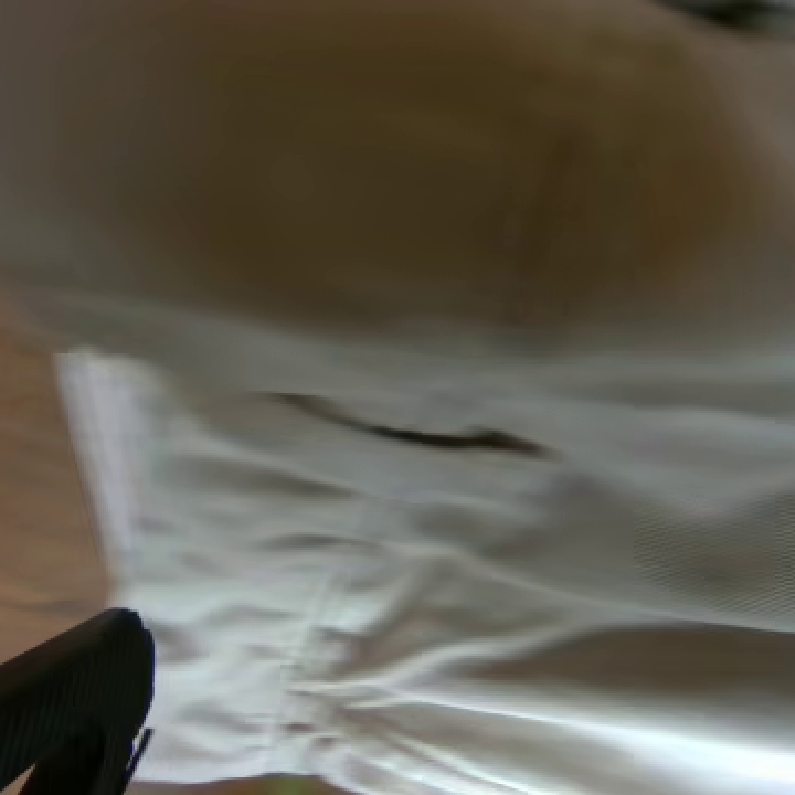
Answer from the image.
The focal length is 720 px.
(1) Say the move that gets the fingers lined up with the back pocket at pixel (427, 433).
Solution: left by 0.013 m, up by 0.003 m
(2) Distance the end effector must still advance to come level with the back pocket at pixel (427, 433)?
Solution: 0.054 m
